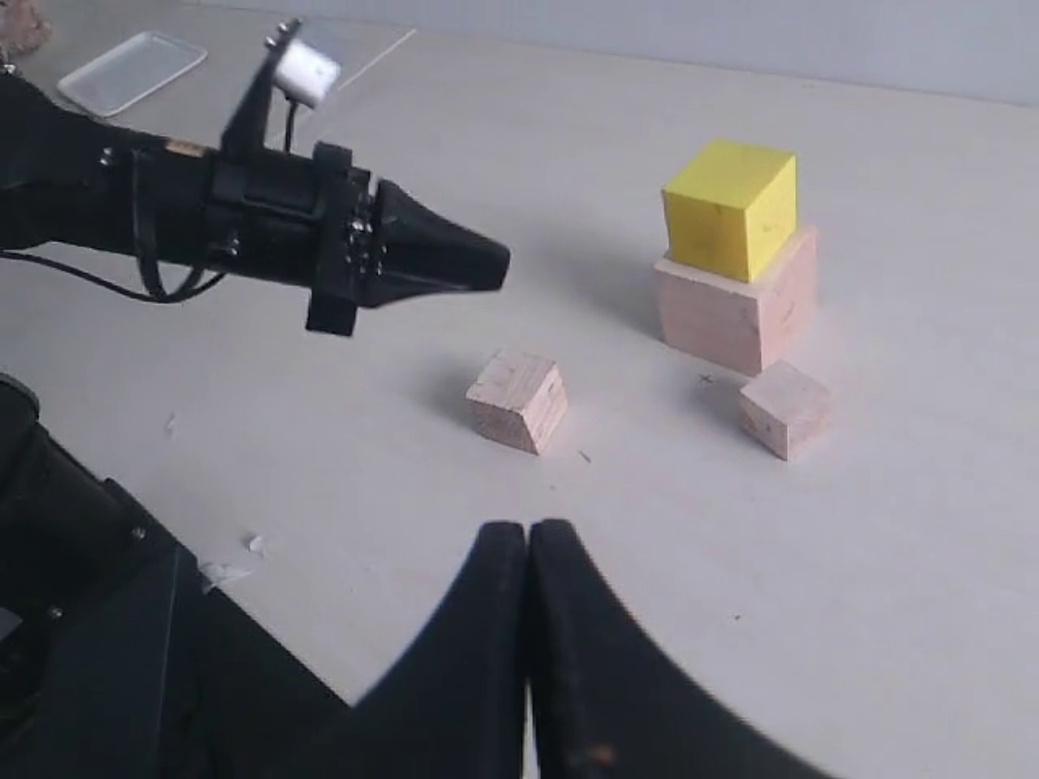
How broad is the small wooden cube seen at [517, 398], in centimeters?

6.8

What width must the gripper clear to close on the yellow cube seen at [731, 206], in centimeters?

9.0

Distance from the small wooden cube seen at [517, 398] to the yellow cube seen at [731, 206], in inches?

7.4

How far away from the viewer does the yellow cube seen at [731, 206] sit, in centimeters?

48.6

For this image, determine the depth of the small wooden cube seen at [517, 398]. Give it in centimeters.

54.9

